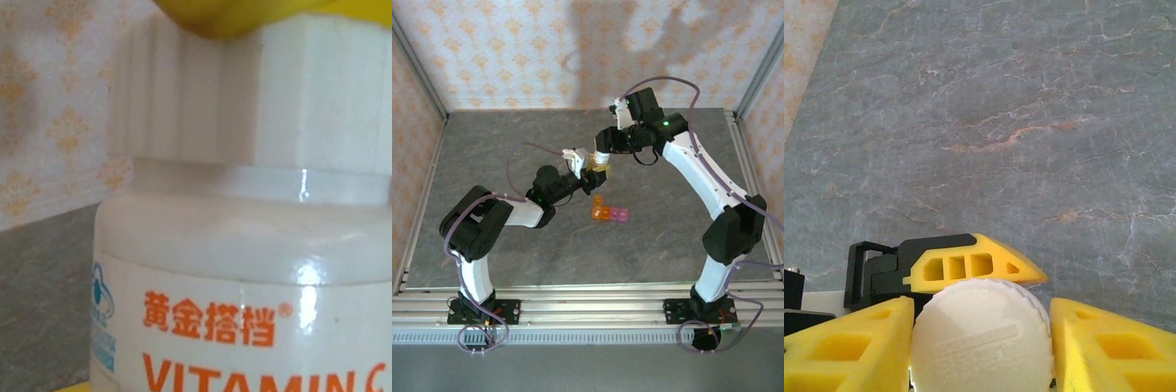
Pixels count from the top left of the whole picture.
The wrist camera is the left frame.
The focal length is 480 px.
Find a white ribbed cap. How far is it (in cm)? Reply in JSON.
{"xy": [275, 94], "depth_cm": 4.7}
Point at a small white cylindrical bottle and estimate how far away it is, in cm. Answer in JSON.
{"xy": [257, 326], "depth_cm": 4.8}
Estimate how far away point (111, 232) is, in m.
0.055
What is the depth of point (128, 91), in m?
0.056
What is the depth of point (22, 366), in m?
0.340
